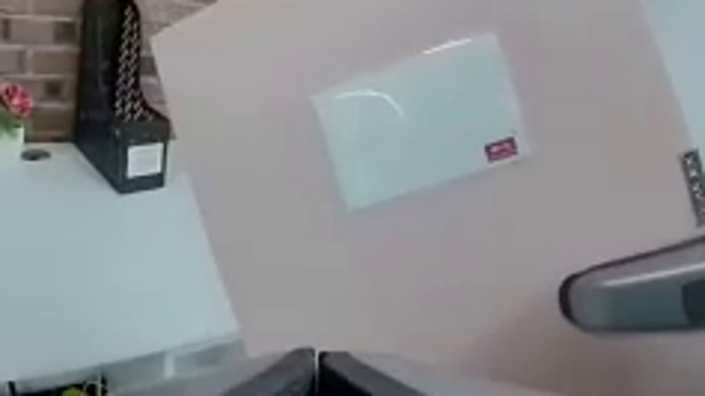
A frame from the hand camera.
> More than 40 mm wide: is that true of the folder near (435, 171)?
yes
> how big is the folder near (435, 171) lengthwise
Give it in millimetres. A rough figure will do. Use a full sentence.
At full length, the folder near (435, 171) measures close to 86 mm.
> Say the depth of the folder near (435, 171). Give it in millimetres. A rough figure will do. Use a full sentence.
Along the camera's viewing axis, the folder near (435, 171) is 193 mm out.
